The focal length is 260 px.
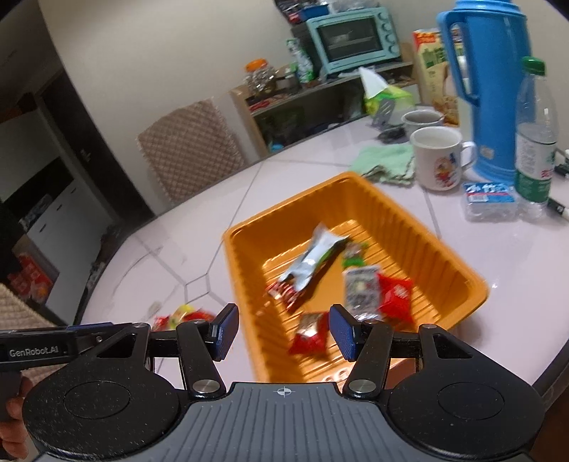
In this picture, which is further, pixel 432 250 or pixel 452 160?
pixel 452 160

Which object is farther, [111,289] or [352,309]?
[111,289]

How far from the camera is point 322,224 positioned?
38.9 cm

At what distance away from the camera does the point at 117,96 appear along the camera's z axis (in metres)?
1.056

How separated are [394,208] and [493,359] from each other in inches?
8.04

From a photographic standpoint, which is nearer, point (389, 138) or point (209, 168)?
point (389, 138)

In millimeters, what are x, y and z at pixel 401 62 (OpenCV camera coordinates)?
(593, -929, 1016)

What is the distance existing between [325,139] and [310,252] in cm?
43.2

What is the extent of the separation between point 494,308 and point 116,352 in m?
0.325

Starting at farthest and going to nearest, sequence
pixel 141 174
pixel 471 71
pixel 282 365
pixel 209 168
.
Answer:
pixel 141 174 → pixel 209 168 → pixel 471 71 → pixel 282 365

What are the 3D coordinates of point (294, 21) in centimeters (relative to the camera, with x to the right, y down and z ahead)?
(5.3, -111.8, 97.0)

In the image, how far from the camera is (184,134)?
1111 mm

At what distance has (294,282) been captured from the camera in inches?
12.61

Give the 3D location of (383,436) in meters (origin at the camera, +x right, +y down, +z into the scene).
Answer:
(0.020, 0.038, 0.040)

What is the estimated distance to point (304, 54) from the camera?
3.482 ft

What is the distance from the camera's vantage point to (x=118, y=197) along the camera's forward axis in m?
2.730

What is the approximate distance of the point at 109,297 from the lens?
0.505 metres

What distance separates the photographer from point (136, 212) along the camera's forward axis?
2.870m

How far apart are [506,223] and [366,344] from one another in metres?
0.360

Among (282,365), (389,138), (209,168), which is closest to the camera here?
(282,365)

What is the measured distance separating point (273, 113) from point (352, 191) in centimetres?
119.8

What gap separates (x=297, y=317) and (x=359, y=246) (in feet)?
0.396

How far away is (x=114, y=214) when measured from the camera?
9.285 feet
